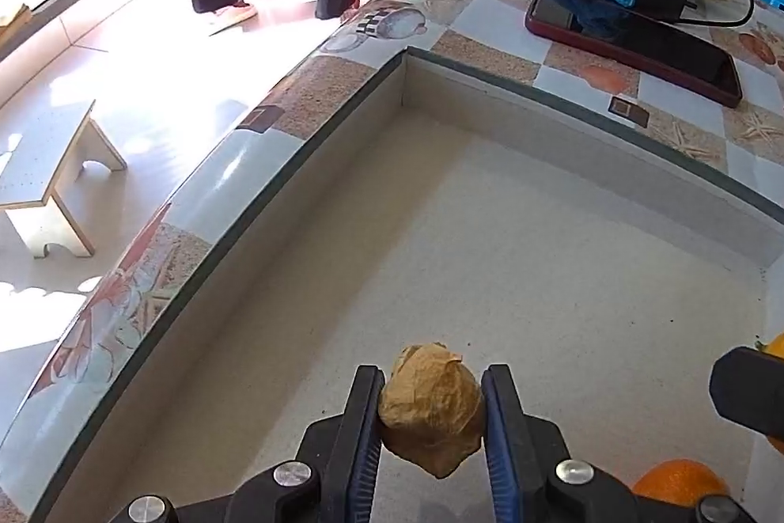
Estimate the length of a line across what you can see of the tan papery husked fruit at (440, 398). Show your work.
Real span ≈ 2.7 cm
Endpoints: (406, 461), (462, 359)
Apparent span = sqrt((462 - 406)^2 + (461 - 359)^2) = 116 px
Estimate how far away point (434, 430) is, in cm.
10.2
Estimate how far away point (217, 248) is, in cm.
14.4
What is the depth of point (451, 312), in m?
0.17
